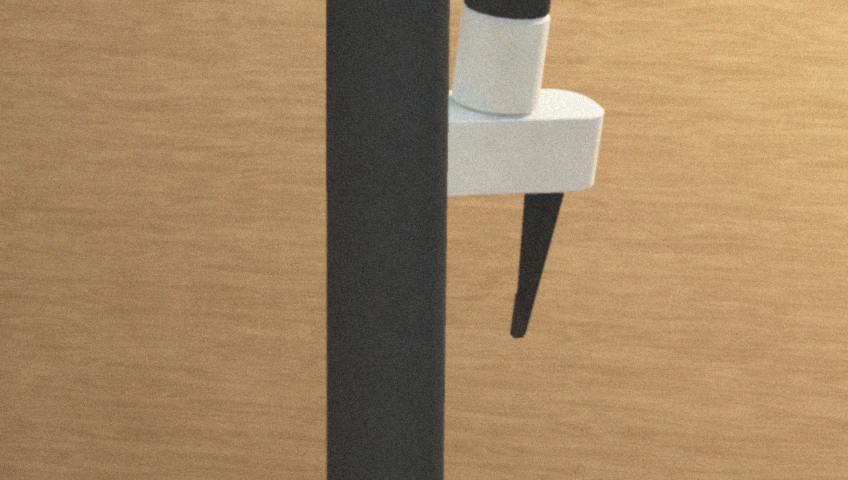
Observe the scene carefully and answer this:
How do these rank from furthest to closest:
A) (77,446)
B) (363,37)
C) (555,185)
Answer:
(77,446)
(555,185)
(363,37)

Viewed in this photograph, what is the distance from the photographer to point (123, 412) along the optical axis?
448.4 cm

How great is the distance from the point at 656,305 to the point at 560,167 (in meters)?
3.00

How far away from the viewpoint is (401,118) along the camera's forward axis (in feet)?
2.66

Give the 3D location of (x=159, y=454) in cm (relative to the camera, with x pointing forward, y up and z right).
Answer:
(447.4, -45.2, -55.7)

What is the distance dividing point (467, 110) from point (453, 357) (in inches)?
122.83

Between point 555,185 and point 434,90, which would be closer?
point 434,90

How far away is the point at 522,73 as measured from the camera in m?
1.17

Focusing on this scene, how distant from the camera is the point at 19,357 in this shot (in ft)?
14.86

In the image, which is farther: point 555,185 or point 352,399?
point 555,185

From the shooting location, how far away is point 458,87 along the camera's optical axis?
1.19m

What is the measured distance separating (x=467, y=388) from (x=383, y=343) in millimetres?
3469

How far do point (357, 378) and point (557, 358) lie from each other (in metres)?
3.42

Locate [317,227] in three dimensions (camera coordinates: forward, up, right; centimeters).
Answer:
(433.0, 2.5, -21.7)

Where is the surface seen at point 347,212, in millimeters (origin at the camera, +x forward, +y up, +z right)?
(825, 11, -30)

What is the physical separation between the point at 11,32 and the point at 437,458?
12.242 feet

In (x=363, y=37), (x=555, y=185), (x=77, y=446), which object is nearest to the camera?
(x=363, y=37)

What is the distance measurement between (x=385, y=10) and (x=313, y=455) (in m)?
3.63

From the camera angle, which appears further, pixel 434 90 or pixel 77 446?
pixel 77 446

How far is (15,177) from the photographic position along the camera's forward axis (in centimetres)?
448.4

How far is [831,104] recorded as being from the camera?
404.5 centimetres

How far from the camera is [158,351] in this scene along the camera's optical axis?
444.8 centimetres

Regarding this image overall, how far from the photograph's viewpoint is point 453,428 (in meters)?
4.31
